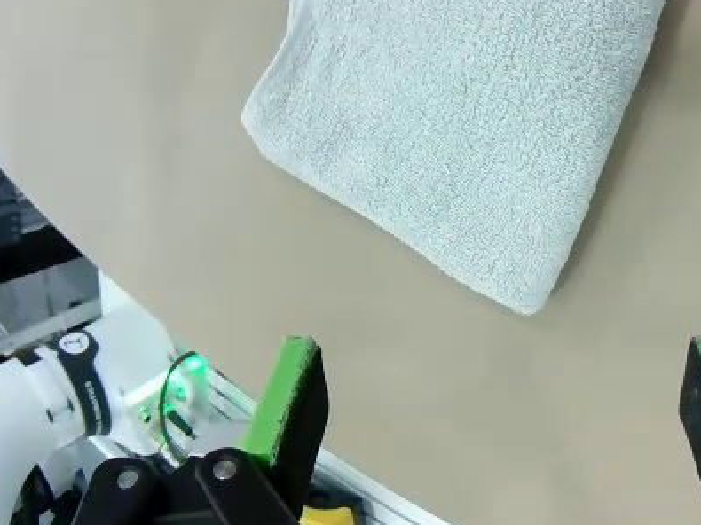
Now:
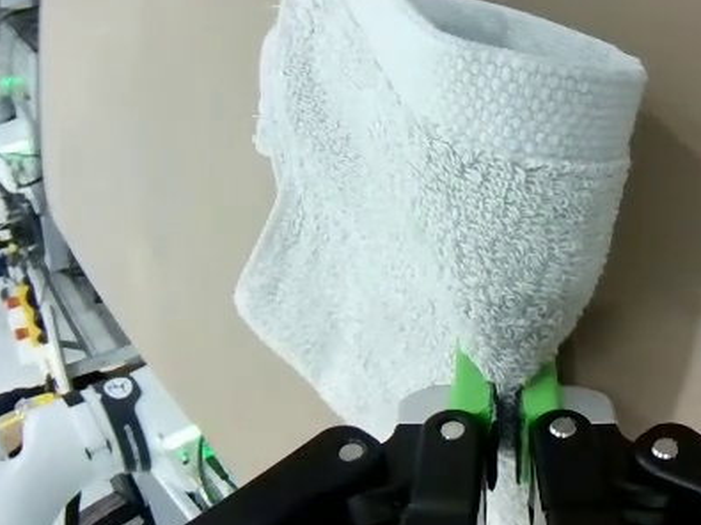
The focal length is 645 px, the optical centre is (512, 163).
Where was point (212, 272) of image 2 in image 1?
[257, 169]
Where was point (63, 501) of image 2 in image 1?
[24, 473]
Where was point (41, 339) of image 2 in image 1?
out of view
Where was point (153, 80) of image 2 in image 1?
out of view
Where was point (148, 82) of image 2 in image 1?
out of view
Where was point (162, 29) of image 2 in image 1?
out of view
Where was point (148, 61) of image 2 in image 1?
out of view
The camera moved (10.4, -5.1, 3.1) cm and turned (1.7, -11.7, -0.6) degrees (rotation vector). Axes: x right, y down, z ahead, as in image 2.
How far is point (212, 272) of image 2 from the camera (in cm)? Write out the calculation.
Same point in image 1: (257, 169)
Lens distortion: too large to triangulate
Depth by eye: about 35.2 cm
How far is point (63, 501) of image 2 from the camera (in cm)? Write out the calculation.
Same point in image 1: (24, 473)
Lens distortion: too large to triangulate
Depth by eye: about 53.3 cm
